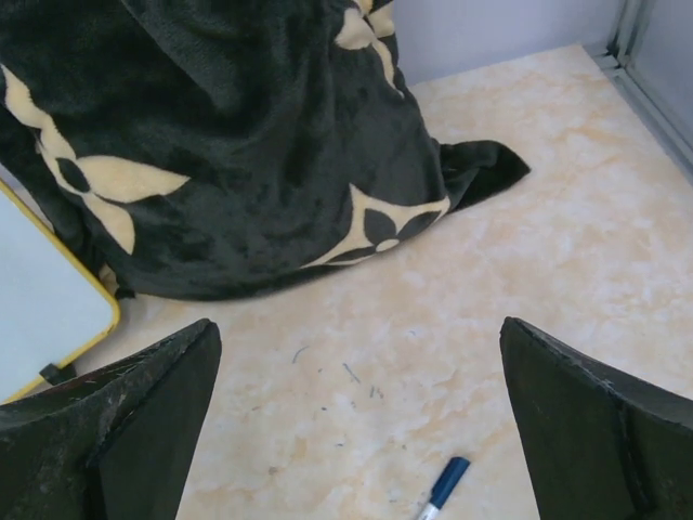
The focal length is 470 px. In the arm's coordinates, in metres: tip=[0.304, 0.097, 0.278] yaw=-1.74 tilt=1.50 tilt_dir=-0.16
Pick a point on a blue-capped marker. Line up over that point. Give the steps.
Blue-capped marker: pixel (446, 482)
Spot straight below the gripper: (428, 489)
Error right in the image ≈ 0.015 m
Error up in the image ≈ 0.004 m
Image right, in the arm's axes = (cos(yaw), sin(yaw)) = (cos(-1.74), sin(-1.74)) = (-0.168, -0.986)
Image up, in the arm's axes = (-sin(yaw), cos(yaw)) = (0.986, -0.168)
Move = error right * image right + error up * image up = 0.015 * (-0.168, -0.986) + 0.004 * (0.986, -0.168) = (0.001, -0.015) m
New position = tip + move = (0.304, 0.097) + (0.001, -0.015) = (0.305, 0.082) m
Distance to move = sqrt(0.001^2 + (-0.015)^2) = 0.015 m
Lined up to begin with (within 0.02 m)? 0.015 < 0.02, so yes
